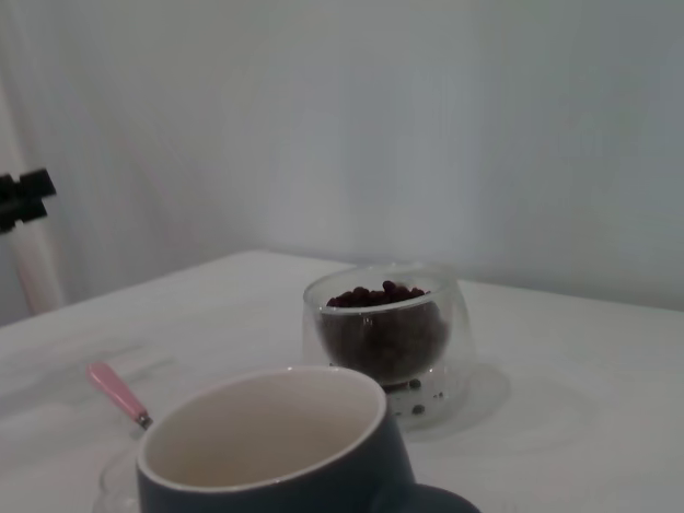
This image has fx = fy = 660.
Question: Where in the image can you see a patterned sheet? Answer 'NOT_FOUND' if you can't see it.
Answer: NOT_FOUND

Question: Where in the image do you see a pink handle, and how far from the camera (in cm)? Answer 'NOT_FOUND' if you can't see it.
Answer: 118,395, 43.4 centimeters

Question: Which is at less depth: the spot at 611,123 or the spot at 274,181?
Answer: The spot at 611,123

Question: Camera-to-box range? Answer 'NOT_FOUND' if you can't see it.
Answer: NOT_FOUND

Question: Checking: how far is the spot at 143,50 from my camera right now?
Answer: About 81.3 centimeters

